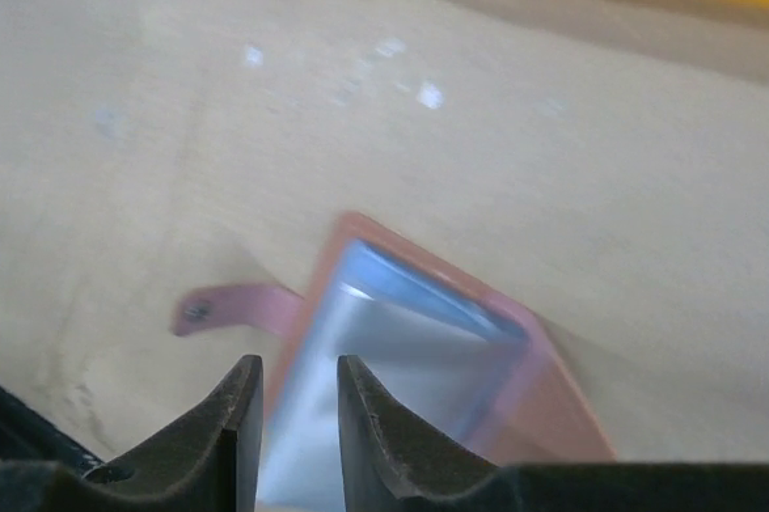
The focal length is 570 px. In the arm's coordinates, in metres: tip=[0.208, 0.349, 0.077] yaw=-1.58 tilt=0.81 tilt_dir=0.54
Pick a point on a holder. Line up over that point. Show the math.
Holder: at (421, 351)
Where the gripper would land: (393, 311)
Gap right in the image ≈ 0.011 m
Gap up in the image ≈ -0.014 m
Image right, in the arm's axes = (cos(yaw), sin(yaw)) = (cos(-1.58), sin(-1.58)) = (-0.009, -1.000)
Image up, in the arm's axes = (-sin(yaw), cos(yaw)) = (1.000, -0.009)
Move = gap right * image right + gap up * image up = 0.011 * (-0.009, -1.000) + (-0.014) * (1.000, -0.009) = (-0.014, -0.011) m
Target = tip + move = (0.208, 0.349) + (-0.014, -0.011) = (0.194, 0.338) m
Length of the move = sqrt((-0.014)^2 + (-0.011)^2) = 0.018 m
Lined up before moving (within 0.02 m)? 0.018 < 0.02, so yes
